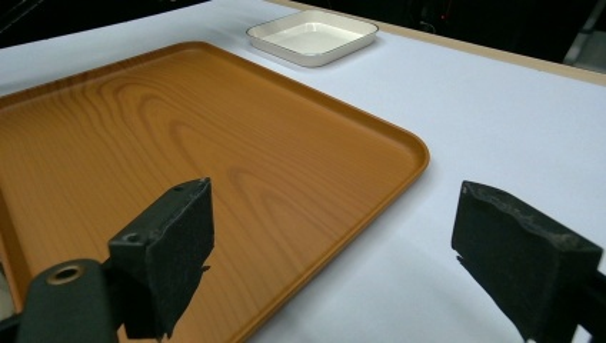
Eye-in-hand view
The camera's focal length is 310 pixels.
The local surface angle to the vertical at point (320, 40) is 90 deg.
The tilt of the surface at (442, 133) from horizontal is 0 deg.
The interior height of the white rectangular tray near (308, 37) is 1.5 cm.
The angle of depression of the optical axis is 44 deg.
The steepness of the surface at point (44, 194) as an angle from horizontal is 1 deg.
